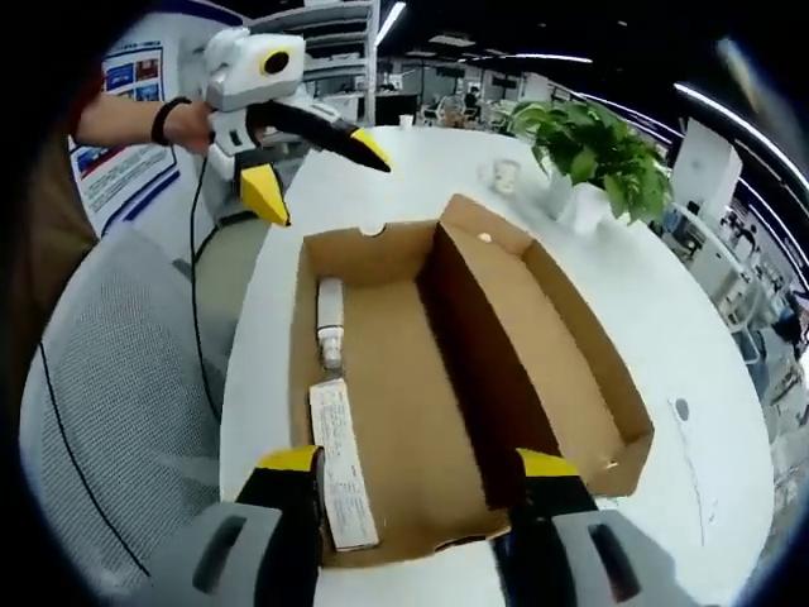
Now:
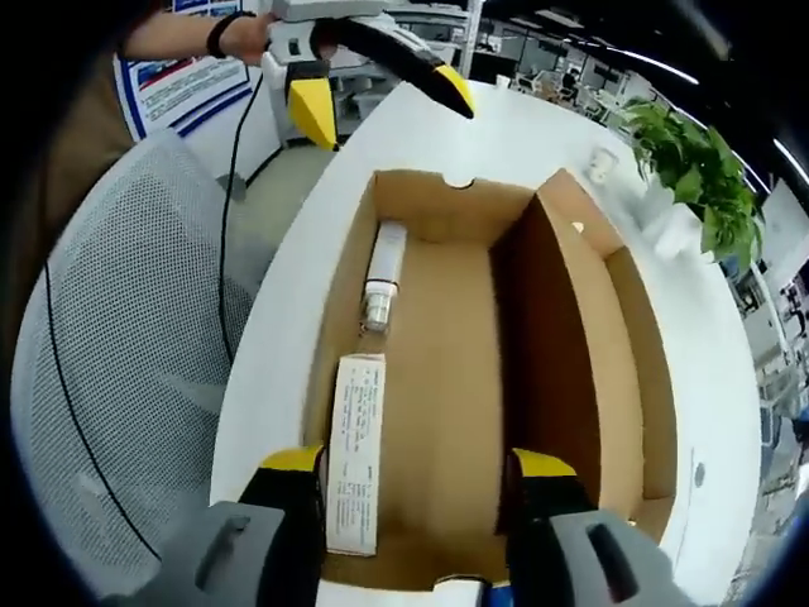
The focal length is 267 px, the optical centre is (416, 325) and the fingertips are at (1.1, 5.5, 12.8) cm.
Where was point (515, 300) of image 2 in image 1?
[446, 317]
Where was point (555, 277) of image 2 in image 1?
[470, 290]
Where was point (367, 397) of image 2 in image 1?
[337, 413]
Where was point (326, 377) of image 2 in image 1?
[302, 412]
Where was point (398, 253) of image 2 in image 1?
[339, 301]
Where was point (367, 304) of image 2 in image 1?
[322, 348]
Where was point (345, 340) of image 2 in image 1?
[311, 381]
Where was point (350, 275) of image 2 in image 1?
[303, 324]
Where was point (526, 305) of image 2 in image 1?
[454, 316]
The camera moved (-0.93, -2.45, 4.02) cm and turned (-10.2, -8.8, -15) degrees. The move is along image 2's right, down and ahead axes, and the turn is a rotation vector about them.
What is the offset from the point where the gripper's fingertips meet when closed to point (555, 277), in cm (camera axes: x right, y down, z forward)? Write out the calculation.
Match in image 1: (470, 290)
Lens distortion: too large to triangulate
Estimated depth ≈ 18.0 cm
Right of the camera ≈ 10.5 cm
Down from the camera ≈ -3.6 cm
Offset = (right, down, depth) − fingertips = (10.5, -3.6, 18.0) − (1.1, 5.5, 12.8) = (9.4, -9.1, 5.2) cm
Between the fingers? no
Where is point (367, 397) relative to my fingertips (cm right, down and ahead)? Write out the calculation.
Match in image 1: (337, 413)
Lens distortion: small
With the camera's turn undone = (337, 413) rotated by (10.2, 8.8, 15) degrees = (369, 345)
Disparity in y = 345 − 397 = -52 px
Pixels from centre = 345 − 325 = 20 px
Depth = (focal length × move down − pixels from centre × move ahead) / disparity = (267 × (-2.45) − 20 × 4.02) / (-52) = (-654.15 − 80.4) / (-52) = -734.55 / (-52) = 14.1 cm
Right of the camera ≈ -2.7 cm
Down from the camera ≈ 4.0 cm
Offset = (right, down, depth) − fingertips = (-2.7, 4.0, 14.1) − (1.1, 5.5, 12.8) = (-3.8, -1.5, 1.3) cm
Between the fingers? maybe
